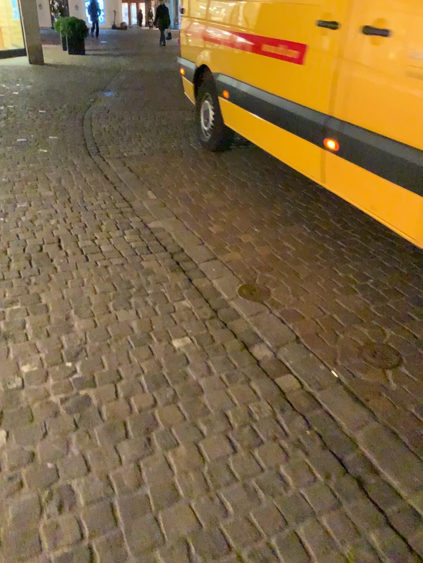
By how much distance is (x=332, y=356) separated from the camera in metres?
2.08

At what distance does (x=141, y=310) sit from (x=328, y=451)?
1.12 m

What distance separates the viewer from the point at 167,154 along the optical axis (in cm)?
483

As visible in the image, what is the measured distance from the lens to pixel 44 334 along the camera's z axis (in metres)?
2.11

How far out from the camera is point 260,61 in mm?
3529

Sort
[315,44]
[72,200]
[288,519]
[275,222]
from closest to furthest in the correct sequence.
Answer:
[288,519]
[315,44]
[275,222]
[72,200]

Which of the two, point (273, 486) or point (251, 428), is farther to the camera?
point (251, 428)

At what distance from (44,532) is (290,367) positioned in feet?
3.67

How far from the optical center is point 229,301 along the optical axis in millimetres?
2449

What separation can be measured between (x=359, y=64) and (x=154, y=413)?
6.77 ft

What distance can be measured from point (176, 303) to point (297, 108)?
1.64 meters

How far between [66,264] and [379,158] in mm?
1812

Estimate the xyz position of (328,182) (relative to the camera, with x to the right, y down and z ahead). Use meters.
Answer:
(0.75, -0.59, 2.98)

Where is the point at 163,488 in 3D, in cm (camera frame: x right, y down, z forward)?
(-15, 66, 145)

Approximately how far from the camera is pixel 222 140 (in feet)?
15.9

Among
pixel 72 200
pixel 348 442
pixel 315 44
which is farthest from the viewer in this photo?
pixel 72 200

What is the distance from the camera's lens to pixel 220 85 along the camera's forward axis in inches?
174

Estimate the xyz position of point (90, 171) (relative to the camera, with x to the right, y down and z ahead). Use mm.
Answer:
(-1097, -948, 4281)

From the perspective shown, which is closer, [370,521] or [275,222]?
[370,521]

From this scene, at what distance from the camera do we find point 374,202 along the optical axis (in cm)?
257

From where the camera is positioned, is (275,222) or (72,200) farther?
(72,200)

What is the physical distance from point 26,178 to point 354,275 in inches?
114

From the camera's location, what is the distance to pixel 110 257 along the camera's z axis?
2.81 m
